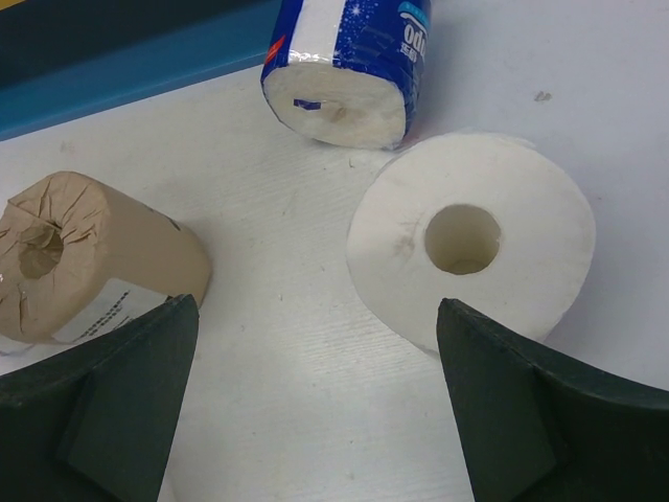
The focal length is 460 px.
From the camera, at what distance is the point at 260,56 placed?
0.409 meters

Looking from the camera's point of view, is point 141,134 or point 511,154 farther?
point 141,134

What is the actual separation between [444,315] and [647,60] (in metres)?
0.290

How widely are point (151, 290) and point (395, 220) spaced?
17.8 cm

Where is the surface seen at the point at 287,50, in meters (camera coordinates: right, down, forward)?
(-0.028, -0.120, 0.271)

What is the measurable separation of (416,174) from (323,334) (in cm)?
14.7

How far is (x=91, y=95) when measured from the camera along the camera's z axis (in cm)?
46.1

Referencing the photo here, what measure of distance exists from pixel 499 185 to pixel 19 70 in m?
0.560

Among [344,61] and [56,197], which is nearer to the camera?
[344,61]

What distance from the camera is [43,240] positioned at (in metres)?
0.290

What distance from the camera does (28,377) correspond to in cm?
8.0

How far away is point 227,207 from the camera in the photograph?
0.383m

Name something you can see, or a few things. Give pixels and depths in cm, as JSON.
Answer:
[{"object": "white roll", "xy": [470, 246], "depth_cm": 25.9}]

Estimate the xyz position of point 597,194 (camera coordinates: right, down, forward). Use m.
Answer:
(0.172, -0.037, 0.298)

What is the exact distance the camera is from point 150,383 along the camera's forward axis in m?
0.108

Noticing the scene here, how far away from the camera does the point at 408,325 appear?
21.0 centimetres

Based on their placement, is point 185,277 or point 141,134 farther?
point 141,134

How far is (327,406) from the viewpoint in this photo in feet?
1.025
